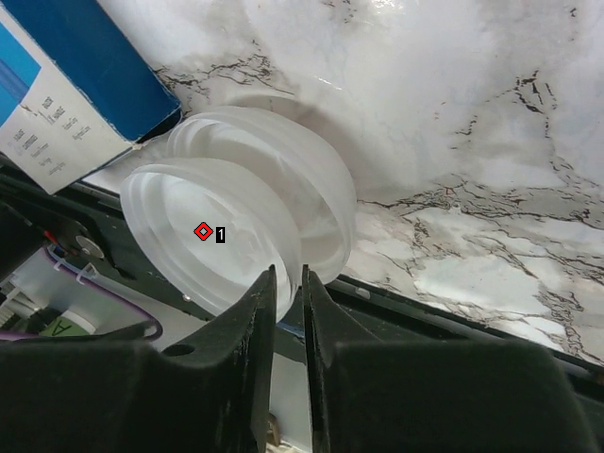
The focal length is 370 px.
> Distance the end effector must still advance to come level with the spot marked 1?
3.4 cm
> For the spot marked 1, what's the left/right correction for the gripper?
4.3 cm left
